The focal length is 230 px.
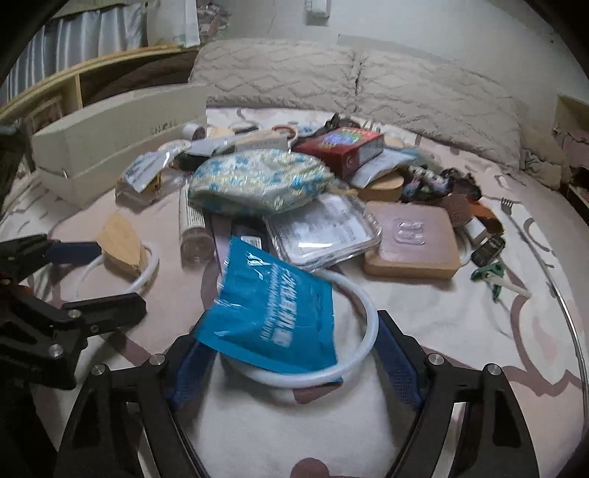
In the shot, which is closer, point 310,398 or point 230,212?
point 310,398

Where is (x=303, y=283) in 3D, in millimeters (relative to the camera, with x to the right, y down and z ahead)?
(3, 15, 111)

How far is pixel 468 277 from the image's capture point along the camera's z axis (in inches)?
5.80

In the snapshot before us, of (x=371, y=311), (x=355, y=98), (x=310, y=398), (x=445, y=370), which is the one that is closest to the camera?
(x=445, y=370)

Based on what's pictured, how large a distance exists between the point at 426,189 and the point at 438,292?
10.1 centimetres

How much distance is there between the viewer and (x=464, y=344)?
4.05 inches

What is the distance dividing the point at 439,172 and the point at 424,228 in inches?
5.41

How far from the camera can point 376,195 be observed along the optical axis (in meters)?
0.19

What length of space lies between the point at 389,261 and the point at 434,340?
0.06 m

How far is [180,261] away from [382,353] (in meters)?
0.14

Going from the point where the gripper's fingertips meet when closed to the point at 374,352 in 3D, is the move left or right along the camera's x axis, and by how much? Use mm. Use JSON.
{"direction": "right", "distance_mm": 39}

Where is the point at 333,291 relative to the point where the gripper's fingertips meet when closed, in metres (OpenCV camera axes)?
(0.022, -0.013, 0.007)

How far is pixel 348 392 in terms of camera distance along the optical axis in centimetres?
8.9

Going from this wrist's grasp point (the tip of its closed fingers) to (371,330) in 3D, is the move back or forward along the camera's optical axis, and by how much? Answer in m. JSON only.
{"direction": "back", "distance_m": 0.026}

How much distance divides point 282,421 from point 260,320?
0.155 feet

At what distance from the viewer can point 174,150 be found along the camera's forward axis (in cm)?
21.4

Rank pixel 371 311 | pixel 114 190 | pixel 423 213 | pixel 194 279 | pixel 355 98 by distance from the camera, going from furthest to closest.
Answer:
pixel 355 98 → pixel 114 190 → pixel 423 213 → pixel 194 279 → pixel 371 311

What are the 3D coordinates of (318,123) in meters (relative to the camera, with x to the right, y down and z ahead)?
(0.048, -0.274, 0.424)

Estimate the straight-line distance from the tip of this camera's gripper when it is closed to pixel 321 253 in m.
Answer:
0.04

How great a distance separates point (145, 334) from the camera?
101 millimetres

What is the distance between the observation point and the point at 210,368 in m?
0.10

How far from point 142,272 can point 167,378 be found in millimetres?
87

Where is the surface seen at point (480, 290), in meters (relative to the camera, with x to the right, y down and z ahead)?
(0.147, 0.030, 0.136)

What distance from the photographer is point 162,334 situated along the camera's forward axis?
10.3 cm

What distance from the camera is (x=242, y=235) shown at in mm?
148

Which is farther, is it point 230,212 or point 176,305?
point 230,212

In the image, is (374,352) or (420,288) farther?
(420,288)
